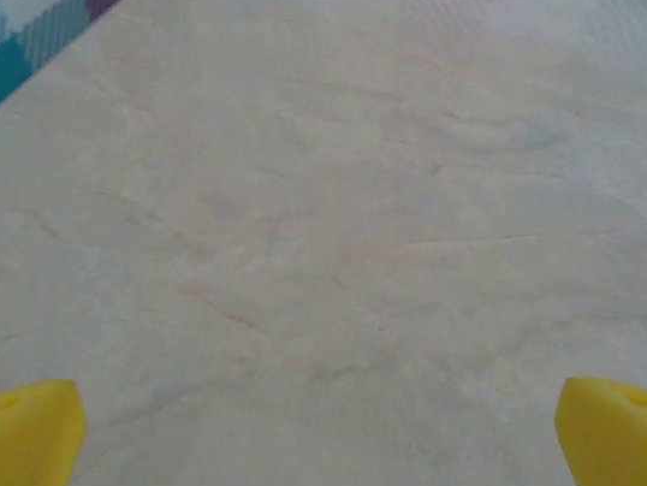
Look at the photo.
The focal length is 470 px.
A string stretched from pixel (526, 220) to pixel (247, 82) would measure 18.4 cm.
Pixel (363, 361) is at a depth of 18.4 cm.
The actual distance between pixel (536, 363) and pixel (363, 361) is close to 6.7 cm.
The camera is separated from pixel (527, 386) by 18.0 cm.
Given pixel (526, 220) and pixel (536, 363), the farther one from the lens is pixel (526, 220).
Pixel (336, 343) appears at a camera distance of 18.8 cm.
The distance of pixel (58, 360) from pixel (336, 343) is about 10.8 cm.
In the depth comparison of pixel (58, 360) and pixel (247, 82), the closer one is pixel (58, 360).
